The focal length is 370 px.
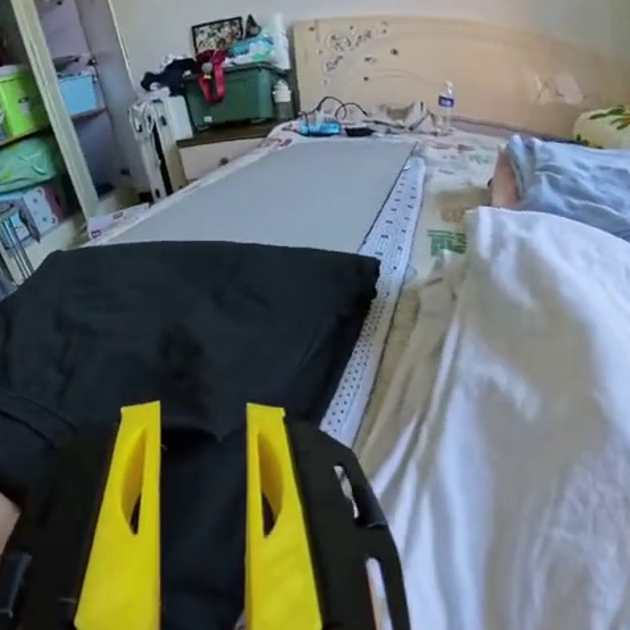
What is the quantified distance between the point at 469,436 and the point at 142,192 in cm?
368.3

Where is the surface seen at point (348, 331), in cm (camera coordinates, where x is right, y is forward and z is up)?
(3.7, 41.8, -1.7)

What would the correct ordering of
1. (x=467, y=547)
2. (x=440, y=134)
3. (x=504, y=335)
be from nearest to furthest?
1. (x=467, y=547)
2. (x=504, y=335)
3. (x=440, y=134)

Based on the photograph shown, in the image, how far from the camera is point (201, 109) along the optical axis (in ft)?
7.808

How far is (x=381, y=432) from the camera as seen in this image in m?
0.302

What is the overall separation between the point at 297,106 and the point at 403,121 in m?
0.841

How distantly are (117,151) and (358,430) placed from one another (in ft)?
12.172

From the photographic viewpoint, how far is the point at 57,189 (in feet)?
8.376

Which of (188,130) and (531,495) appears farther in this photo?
(188,130)

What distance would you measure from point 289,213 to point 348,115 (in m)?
1.601

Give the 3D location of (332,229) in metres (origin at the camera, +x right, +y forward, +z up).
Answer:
(0.035, 0.687, 0.152)

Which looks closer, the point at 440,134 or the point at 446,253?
the point at 446,253

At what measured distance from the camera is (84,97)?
2588 millimetres

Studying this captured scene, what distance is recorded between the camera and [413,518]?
0.724 ft

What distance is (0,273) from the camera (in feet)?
5.922

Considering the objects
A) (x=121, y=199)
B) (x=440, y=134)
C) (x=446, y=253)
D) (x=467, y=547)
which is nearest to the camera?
(x=467, y=547)

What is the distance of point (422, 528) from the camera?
0.699 feet

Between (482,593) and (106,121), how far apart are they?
3.913 meters

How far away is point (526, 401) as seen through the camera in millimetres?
264

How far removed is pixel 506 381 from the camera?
0.287 meters

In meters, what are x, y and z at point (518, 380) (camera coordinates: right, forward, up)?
(0.164, 0.283, -0.041)

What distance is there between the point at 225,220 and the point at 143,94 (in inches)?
90.16

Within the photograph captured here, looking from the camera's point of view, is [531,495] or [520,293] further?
[520,293]
